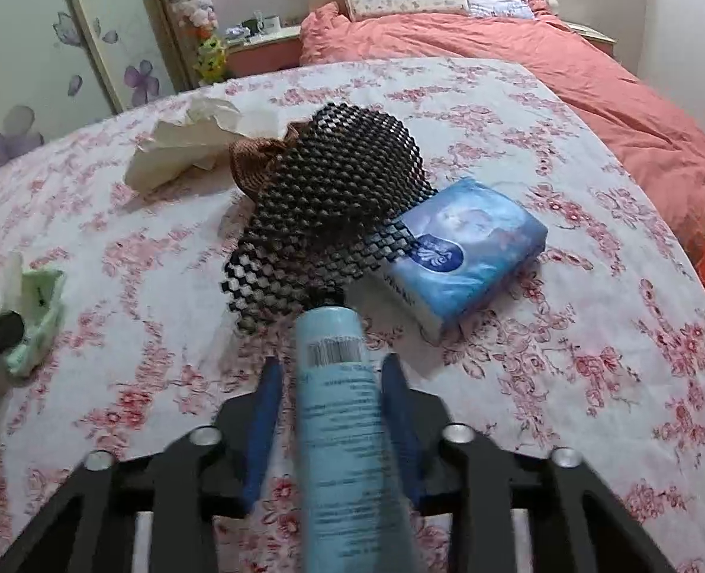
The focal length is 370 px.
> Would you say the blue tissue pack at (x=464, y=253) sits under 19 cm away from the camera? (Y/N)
Y
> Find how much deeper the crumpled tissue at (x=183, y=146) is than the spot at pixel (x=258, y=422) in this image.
12.2 cm
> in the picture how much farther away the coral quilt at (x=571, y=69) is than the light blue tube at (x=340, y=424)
88.0 cm
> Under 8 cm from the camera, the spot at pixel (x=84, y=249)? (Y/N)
N
